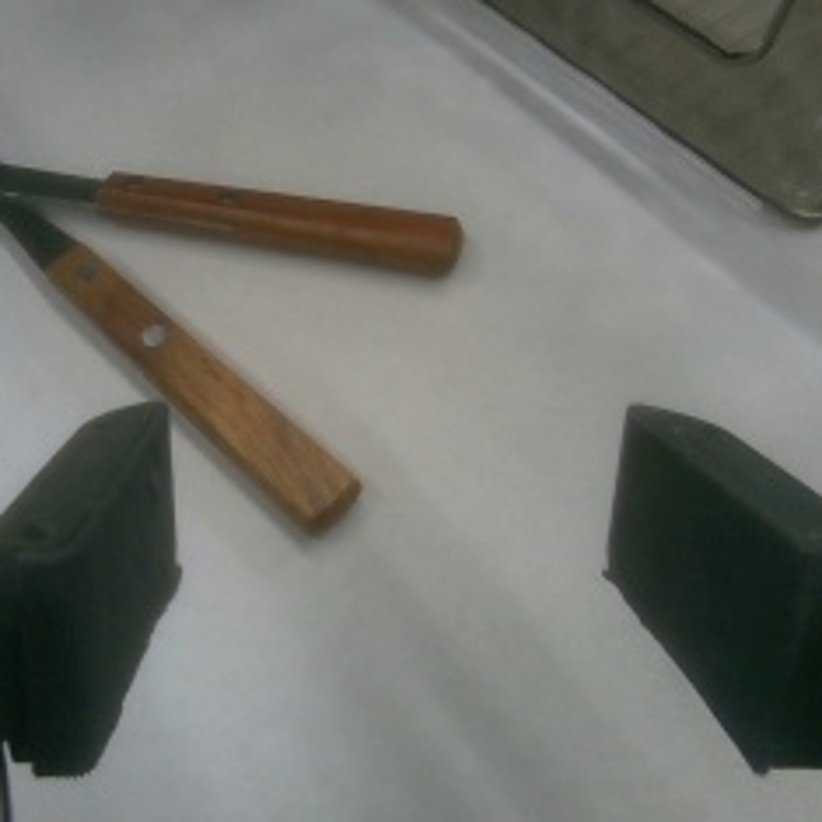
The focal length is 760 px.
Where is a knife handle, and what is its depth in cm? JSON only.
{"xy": [404, 239], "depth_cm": 19.1}
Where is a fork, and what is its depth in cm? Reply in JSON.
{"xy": [285, 463], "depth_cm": 16.5}
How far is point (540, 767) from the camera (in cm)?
14.4
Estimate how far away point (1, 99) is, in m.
0.24
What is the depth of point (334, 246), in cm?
19.6
